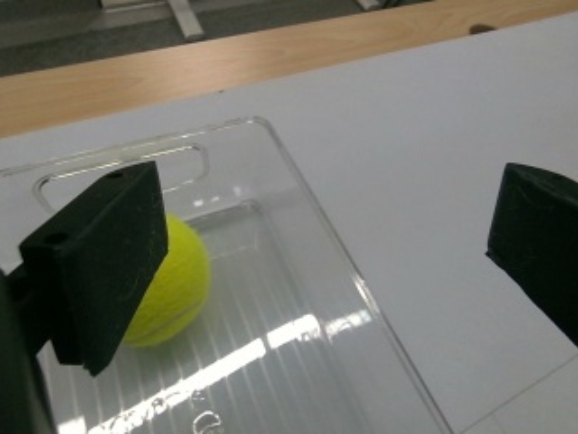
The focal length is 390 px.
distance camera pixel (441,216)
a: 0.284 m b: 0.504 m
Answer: a
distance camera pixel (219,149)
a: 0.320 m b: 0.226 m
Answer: b
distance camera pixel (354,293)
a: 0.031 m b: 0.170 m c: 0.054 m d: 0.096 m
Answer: b
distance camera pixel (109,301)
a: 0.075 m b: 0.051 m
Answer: a
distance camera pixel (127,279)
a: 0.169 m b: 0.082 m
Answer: b
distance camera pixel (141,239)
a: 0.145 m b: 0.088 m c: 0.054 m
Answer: b
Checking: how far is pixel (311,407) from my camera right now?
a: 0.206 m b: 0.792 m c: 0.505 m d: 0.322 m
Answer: a
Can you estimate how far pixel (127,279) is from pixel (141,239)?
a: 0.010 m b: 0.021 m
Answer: a
